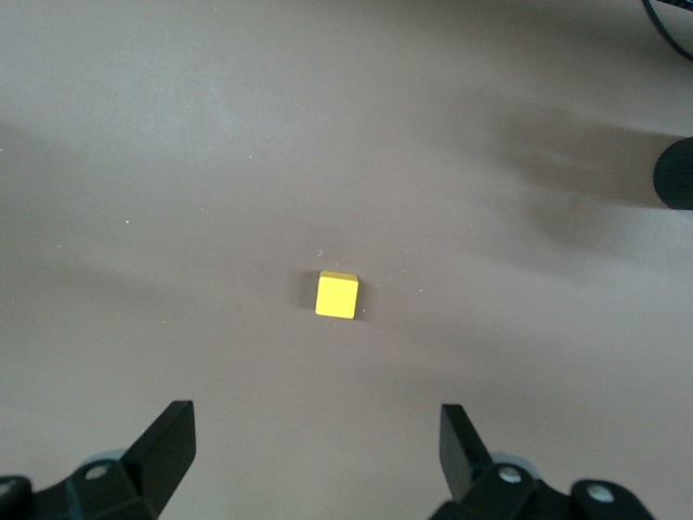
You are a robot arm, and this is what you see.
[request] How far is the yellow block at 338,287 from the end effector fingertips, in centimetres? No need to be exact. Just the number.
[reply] 37
